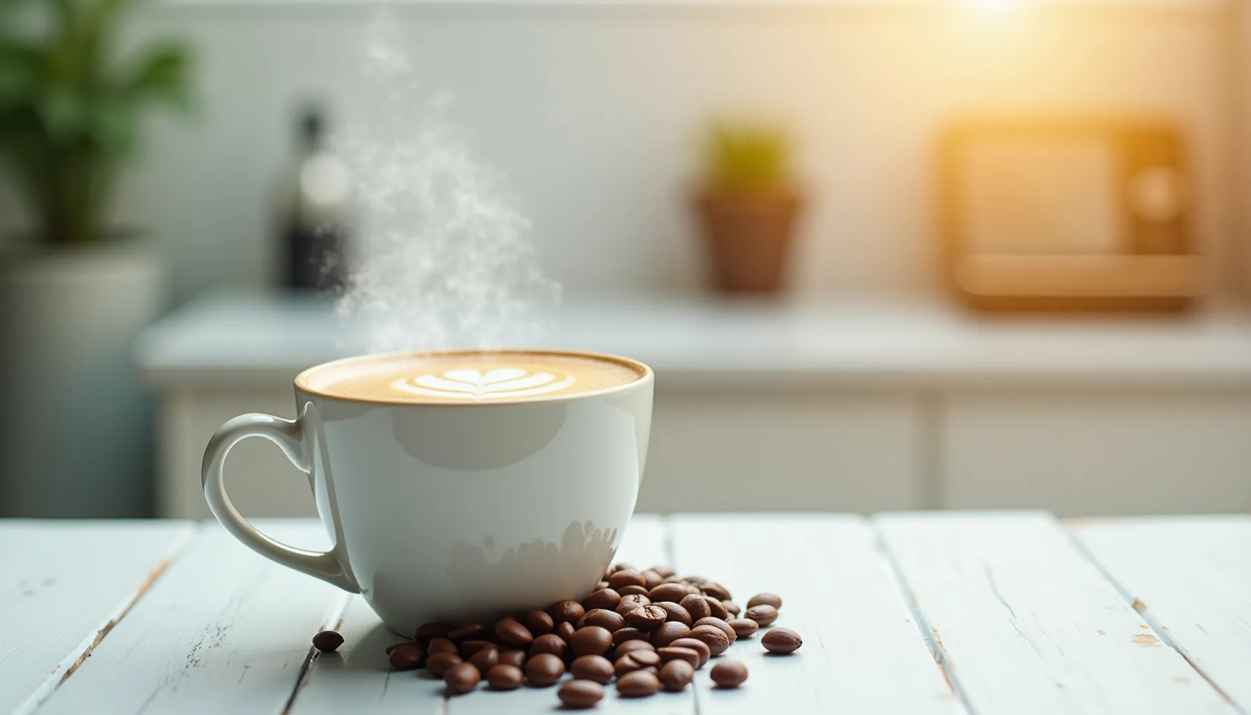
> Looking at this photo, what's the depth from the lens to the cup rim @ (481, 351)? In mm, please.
538 mm
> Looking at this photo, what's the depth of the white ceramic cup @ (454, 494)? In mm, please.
485 mm
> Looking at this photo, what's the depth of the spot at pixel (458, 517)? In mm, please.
487 mm
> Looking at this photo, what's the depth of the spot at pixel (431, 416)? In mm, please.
481 mm
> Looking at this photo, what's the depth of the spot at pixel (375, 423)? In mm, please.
483 mm
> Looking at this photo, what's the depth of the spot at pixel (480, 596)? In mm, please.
495 mm
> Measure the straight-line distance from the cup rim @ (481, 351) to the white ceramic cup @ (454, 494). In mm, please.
64 mm
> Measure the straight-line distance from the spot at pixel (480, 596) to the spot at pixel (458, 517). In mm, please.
23 mm
